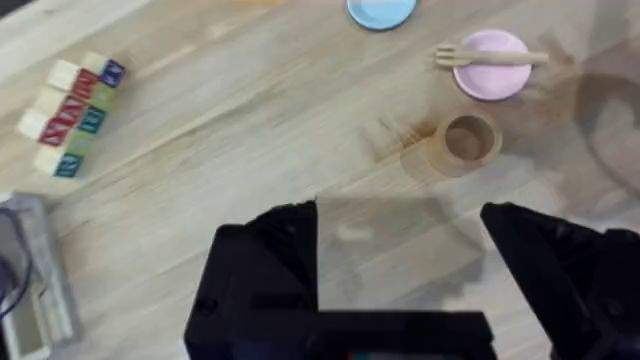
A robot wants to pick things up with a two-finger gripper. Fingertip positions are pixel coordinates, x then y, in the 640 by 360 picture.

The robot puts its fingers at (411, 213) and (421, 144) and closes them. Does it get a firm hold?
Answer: No

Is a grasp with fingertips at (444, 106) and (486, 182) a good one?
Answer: Yes

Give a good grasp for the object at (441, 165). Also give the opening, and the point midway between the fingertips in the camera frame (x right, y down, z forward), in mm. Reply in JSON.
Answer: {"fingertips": [[432, 118], [489, 175]], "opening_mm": 79, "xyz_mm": [145, -38, 368]}

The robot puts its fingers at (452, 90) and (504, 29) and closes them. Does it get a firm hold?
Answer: Yes

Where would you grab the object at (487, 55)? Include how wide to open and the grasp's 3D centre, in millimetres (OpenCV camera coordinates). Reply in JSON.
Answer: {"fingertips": [[460, 39], [510, 103]], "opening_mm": 90, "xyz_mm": [184, -124, 398]}

